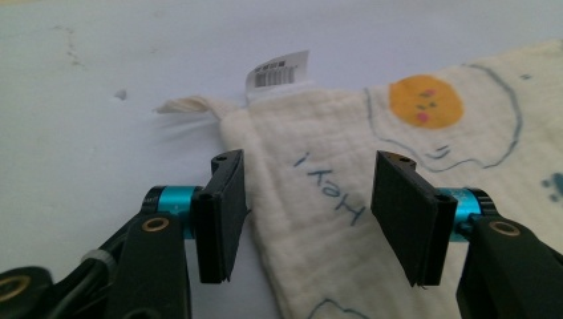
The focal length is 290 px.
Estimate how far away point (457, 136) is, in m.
0.14
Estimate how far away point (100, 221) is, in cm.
10.7
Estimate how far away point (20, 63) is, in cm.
14.8
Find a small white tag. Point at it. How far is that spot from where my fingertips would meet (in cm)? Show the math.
Where the fingertips would meet: at (306, 178), depth ≈ 11.4 cm
Small white tag: at (276, 77), depth ≈ 14.4 cm
Ahead = object depth - fingertip depth = 14.4 - 11.4 = 3.0 cm
Right of the fingertips ≈ -1.2 cm
Down from the fingertips ≈ -4.8 cm
Distance = sqrt(ahead^2 + right^2 + down^2) = sqrt(3.0^2 + (-1.2)^2 + (-4.8)^2) = 5.8 cm
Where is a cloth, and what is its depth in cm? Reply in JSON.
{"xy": [468, 117], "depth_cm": 14.1}
